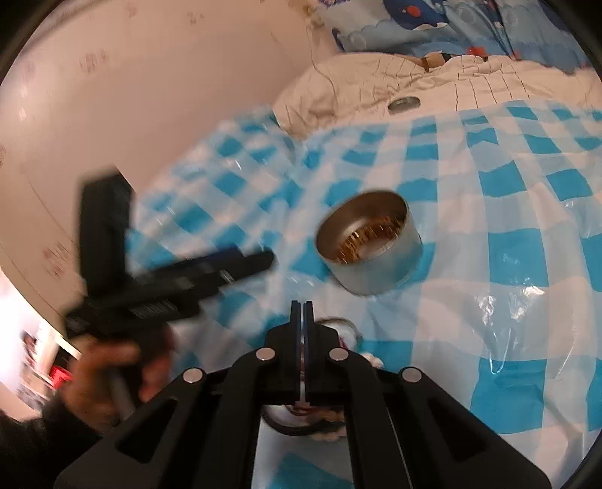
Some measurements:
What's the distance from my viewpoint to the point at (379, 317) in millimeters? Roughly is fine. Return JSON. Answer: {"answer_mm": 183}
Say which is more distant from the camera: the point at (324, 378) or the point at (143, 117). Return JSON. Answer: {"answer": "point at (143, 117)"}
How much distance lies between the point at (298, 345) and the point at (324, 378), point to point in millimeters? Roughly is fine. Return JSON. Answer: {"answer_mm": 20}
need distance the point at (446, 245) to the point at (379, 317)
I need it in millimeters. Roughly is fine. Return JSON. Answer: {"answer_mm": 90}
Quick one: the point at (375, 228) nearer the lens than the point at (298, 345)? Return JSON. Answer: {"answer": false}
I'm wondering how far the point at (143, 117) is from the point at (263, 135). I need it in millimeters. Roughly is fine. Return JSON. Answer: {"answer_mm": 501}
